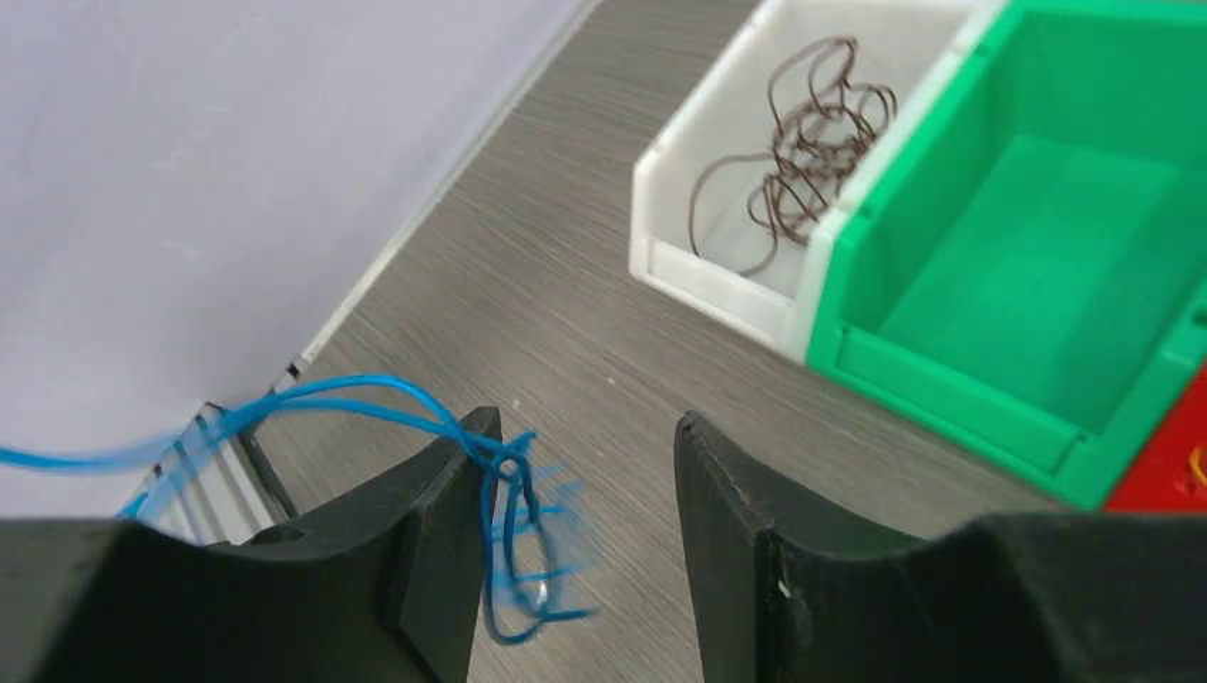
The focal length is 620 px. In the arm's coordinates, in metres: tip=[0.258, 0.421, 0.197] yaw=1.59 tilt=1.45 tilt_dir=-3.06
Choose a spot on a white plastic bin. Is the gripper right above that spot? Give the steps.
White plastic bin: pixel (915, 36)
Where the gripper would land: (769, 570)
Gap right in the image ≈ 0.126 m
Gap up in the image ≈ 0.229 m
Image right, in the arm's axes = (cos(yaw), sin(yaw)) = (cos(1.59), sin(1.59)) = (-0.019, 1.000)
Image up, in the arm's axes = (-sin(yaw), cos(yaw)) = (-1.000, -0.019)
Move = gap right × image right + gap up × image up = 0.126 × (-0.019, 1.000) + 0.229 × (-1.000, -0.019) = (-0.231, 0.122) m
New position = tip + move = (0.258, 0.421) + (-0.231, 0.122) = (0.027, 0.543) m
Distance to move = √((-0.231)² + 0.122²) = 0.261 m
Lined up (within 0.02 m)? 0.261 ≥ 0.02, so no
